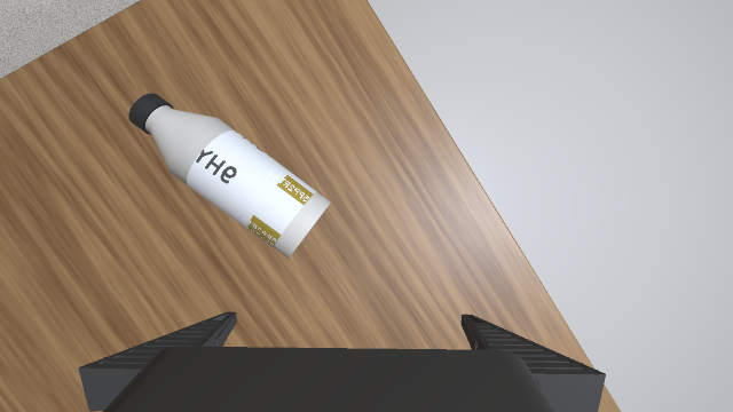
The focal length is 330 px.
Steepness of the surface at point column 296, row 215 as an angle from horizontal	11°
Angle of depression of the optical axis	84°
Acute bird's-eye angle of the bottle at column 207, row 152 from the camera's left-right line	37°
